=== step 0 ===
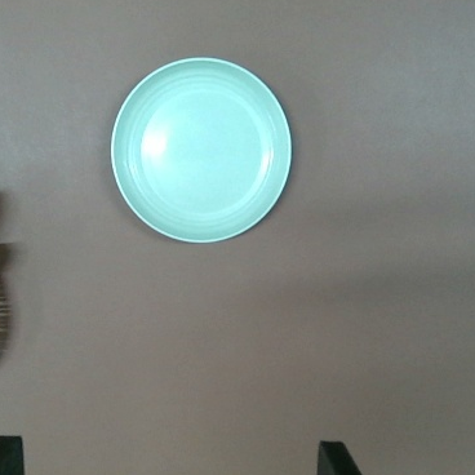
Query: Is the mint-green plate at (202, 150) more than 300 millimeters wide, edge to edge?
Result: no
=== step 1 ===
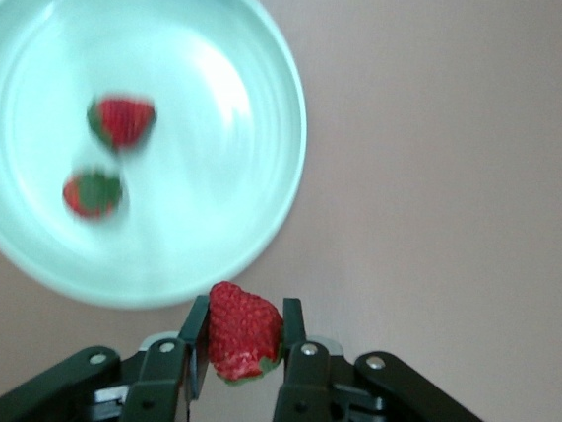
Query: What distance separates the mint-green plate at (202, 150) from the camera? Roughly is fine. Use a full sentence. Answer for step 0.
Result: The mint-green plate at (202, 150) sits 572 millimeters from the camera.
